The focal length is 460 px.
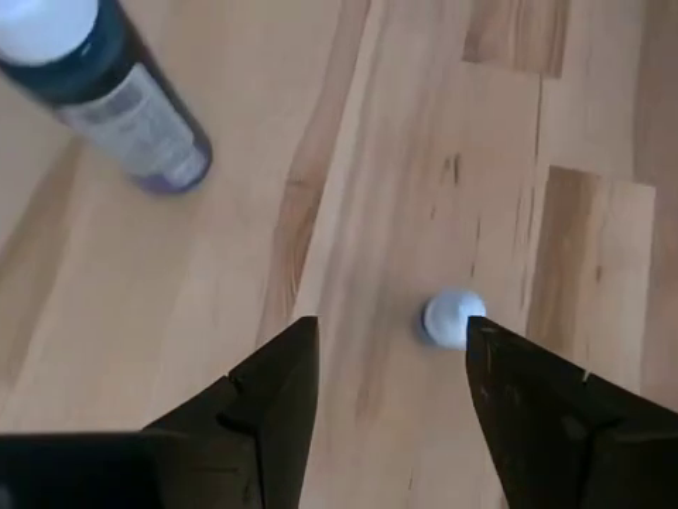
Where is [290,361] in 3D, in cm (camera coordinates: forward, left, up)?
(8.0, 0.8, -1.9)

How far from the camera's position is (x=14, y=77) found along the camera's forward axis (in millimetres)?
110

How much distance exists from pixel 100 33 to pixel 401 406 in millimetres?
146

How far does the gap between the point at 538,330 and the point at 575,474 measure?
0.119 m

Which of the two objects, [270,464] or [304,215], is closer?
[270,464]

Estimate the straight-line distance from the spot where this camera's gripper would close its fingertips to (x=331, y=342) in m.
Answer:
0.067

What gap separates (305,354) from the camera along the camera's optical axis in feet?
0.282

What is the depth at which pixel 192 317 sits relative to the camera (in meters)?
0.176

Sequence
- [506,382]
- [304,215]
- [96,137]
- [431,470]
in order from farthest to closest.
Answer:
[304,215] > [431,470] > [96,137] > [506,382]

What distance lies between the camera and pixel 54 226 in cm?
18.5

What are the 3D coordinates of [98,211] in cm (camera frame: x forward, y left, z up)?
(18.6, 9.7, 1.7)

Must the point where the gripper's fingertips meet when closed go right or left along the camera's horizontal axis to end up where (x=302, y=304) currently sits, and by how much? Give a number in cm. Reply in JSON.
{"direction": "left", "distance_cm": 2.7}

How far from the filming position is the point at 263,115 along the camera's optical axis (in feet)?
0.636

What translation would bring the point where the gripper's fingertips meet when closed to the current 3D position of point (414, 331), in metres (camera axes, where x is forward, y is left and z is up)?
(0.064, -0.016, -0.010)

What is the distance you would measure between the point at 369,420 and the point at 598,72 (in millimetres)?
175

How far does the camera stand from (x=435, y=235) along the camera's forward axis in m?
0.181

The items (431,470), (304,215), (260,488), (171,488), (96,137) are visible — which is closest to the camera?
(171,488)

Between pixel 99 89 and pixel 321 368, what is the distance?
114 millimetres

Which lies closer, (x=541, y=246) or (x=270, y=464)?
(x=270, y=464)

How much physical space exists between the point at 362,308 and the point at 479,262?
1.95 inches

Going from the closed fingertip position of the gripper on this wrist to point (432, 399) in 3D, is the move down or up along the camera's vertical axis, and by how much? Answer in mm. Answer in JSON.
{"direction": "down", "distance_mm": 34}

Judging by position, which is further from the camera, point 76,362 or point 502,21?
point 502,21

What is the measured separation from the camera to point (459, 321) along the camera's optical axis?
13.2 centimetres

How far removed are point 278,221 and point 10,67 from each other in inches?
3.83

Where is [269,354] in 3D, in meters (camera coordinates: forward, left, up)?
(0.083, 0.013, -0.018)

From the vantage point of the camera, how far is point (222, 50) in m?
0.201

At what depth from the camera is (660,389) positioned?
0.166 meters
